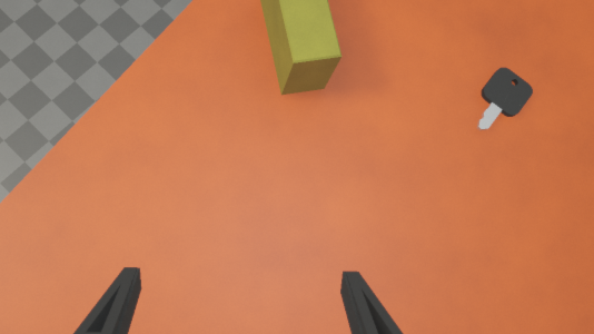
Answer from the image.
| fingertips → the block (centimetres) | 16.8 |
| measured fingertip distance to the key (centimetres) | 24.7 |
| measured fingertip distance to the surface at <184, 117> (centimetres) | 17.6 |
